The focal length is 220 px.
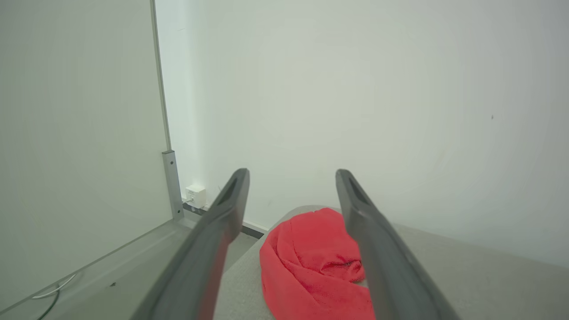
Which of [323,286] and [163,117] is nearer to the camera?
[323,286]

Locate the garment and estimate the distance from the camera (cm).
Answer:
[311, 266], 31.1 cm

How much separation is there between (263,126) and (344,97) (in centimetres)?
29.7

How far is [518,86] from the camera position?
44.1 centimetres

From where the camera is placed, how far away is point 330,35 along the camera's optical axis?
597 mm

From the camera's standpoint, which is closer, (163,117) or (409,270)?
(409,270)

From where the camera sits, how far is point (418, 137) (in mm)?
555

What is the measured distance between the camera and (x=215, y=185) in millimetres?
961

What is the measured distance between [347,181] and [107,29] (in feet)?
2.762

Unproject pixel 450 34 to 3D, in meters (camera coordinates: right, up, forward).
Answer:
(0.379, 0.274, 0.477)

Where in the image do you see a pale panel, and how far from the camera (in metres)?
(75, 133), 0.595 metres

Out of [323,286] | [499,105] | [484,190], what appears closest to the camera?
[323,286]

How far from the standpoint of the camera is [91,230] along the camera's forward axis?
673mm

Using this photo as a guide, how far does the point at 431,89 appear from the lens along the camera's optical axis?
0.519 meters

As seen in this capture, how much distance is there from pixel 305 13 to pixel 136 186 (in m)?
0.815

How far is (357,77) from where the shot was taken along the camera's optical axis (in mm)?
592

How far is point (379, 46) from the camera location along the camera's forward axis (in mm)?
549

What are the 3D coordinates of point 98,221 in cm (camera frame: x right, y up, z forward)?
(-61.0, -22.0, 68.5)

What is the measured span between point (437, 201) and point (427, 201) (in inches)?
0.88

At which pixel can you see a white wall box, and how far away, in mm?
(195,196), 982 mm
